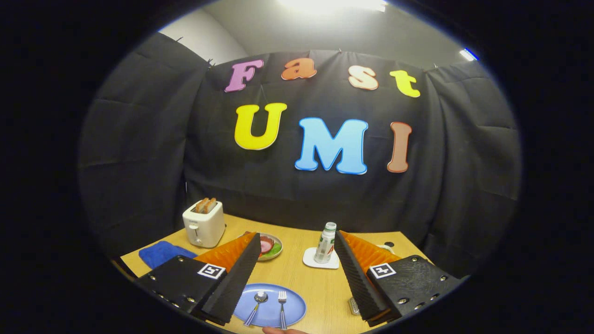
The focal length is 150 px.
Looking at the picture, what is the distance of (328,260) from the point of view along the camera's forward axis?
0.45 metres

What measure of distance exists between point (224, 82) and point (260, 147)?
0.68 metres

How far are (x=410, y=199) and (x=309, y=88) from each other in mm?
878

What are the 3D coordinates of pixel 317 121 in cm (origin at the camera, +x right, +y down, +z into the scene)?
(9.9, -26.1, 72.9)

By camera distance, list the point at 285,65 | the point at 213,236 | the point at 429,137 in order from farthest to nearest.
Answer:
the point at 285,65
the point at 429,137
the point at 213,236

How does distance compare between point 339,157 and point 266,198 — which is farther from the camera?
point 266,198

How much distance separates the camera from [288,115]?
0.76 m

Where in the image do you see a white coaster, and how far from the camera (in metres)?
[314, 262], 0.452 metres

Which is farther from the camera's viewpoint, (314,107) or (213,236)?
(314,107)

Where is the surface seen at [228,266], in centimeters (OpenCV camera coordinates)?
(-4.4, 7.1, 7.0)

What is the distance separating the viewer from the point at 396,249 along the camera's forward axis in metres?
0.49

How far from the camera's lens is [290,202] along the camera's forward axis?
763 mm

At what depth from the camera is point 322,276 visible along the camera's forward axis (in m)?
0.37

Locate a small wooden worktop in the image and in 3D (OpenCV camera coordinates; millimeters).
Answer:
(320, 284), at (70, 414, 331)

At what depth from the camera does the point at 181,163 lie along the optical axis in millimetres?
925

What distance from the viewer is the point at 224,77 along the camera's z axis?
86.2cm

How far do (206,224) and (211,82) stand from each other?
3.788 feet

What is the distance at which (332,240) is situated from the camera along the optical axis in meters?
0.44

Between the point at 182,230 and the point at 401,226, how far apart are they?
1.14 m

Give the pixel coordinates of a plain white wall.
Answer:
(204,38)
